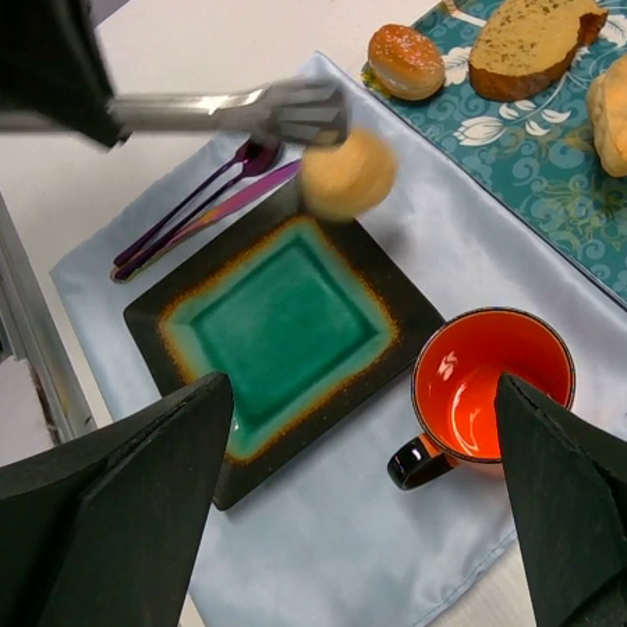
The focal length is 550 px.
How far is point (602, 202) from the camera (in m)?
0.407
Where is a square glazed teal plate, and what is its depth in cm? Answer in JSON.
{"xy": [280, 330], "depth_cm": 43.8}
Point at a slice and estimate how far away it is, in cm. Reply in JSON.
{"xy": [532, 35], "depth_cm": 45.6}
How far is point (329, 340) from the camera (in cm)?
42.2
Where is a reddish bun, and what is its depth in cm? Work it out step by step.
Pixel: (404, 60)
Opposite edges: (368, 62), (443, 62)
Span in the image = 443 - 368 = 75 px
Real span ≈ 6.8 cm
Distance = focal length * real span / span in the image = 550 * 6.8 / 75 = 49.9 cm
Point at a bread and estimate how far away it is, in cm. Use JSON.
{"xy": [346, 176], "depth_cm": 35.0}
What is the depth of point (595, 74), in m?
0.453
